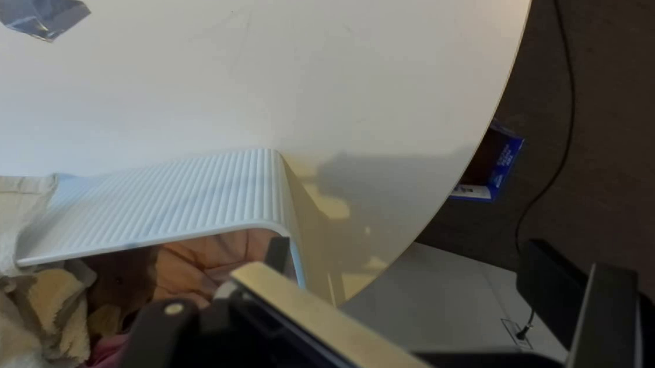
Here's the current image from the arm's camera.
- camera depth of the surface at column 514, row 197: 155.6 cm.
- the surface at column 157, row 299 / the surface at column 226, row 88 distance: 20.8 cm.
- grey shiny scrap pixel: column 36, row 13
